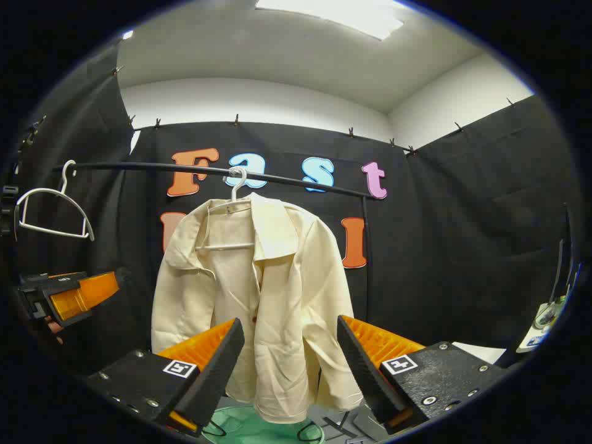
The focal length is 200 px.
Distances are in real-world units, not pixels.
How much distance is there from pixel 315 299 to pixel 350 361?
239 millimetres

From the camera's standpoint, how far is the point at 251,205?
1.302 feet

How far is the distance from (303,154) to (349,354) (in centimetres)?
117.2

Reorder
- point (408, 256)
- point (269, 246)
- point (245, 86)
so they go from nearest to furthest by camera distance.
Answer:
point (269, 246) → point (408, 256) → point (245, 86)

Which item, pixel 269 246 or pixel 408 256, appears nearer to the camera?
pixel 269 246

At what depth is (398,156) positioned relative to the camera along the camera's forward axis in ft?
4.311

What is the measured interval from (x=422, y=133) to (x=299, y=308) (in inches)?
87.42

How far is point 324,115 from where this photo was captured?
1.765 metres

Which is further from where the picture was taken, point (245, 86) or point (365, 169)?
point (245, 86)

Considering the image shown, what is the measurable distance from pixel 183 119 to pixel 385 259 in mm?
2062

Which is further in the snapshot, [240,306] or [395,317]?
[395,317]

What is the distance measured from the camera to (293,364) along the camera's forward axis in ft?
0.917

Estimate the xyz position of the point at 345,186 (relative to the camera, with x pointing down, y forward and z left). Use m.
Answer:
(-0.239, 1.139, -0.292)

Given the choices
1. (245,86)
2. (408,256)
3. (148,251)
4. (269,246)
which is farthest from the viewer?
(245,86)

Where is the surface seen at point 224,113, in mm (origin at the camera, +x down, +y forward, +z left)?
(-1148, 1509, 644)

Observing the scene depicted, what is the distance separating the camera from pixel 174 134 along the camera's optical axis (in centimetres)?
99.7

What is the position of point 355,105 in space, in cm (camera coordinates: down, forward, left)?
(-159.9, 194.1, -73.7)

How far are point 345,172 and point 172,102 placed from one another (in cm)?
180.0

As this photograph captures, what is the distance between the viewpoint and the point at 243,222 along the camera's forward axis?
427 millimetres

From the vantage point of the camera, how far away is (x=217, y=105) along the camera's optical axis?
1510 mm

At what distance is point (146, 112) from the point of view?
45.41 inches

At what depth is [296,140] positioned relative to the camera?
1.156 metres

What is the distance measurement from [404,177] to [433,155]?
0.335 meters
